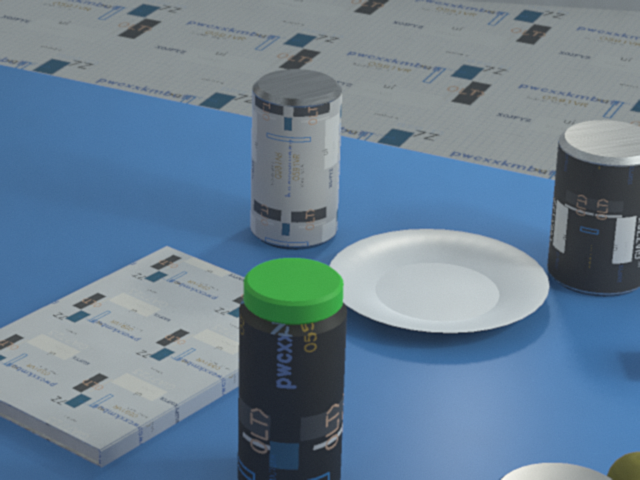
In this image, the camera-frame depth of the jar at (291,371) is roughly 1.10 m.
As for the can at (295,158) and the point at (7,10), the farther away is the point at (7,10).
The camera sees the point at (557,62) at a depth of 3.69 m.
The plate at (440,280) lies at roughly 1.40 m from the camera.
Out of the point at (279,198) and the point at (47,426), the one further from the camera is the point at (279,198).
